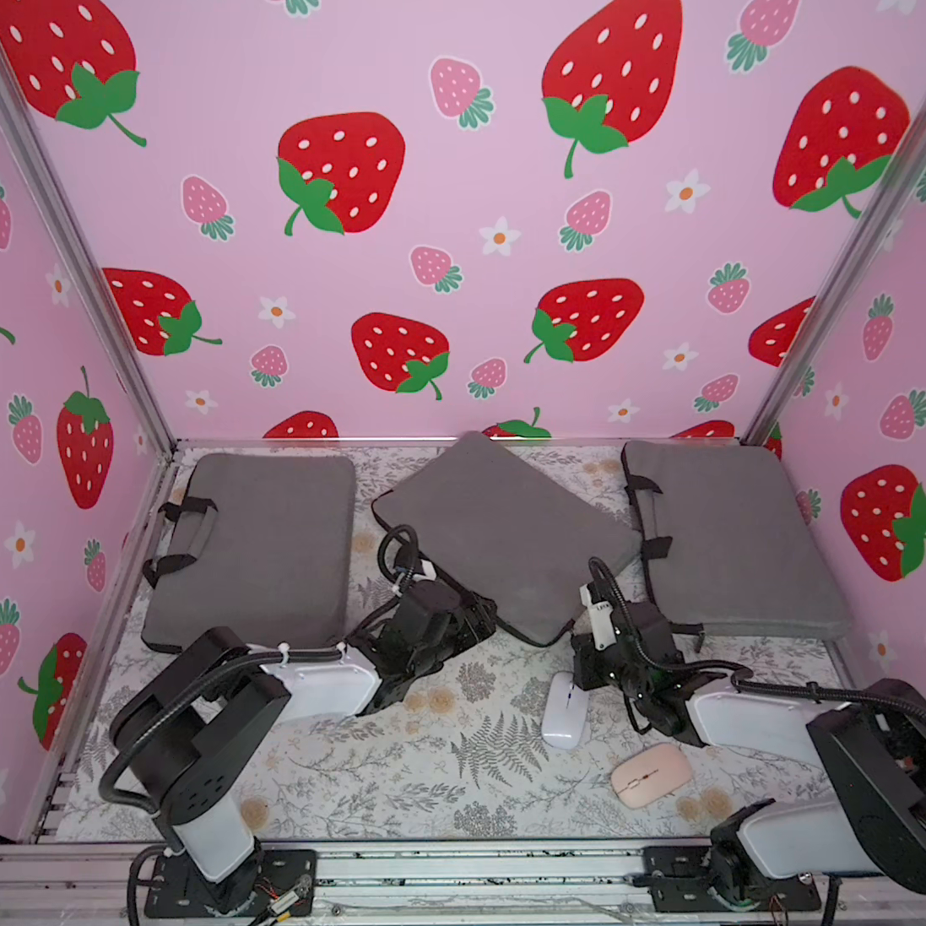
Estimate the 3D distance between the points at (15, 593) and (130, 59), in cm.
70.0
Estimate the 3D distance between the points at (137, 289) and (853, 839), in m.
1.14
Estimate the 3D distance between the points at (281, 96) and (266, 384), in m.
0.48
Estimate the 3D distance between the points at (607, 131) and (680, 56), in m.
0.11
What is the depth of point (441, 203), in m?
0.92
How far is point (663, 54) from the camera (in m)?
0.77
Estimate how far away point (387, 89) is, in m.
0.81
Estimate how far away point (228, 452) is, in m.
1.22
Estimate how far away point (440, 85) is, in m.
0.80
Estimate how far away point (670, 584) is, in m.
1.01
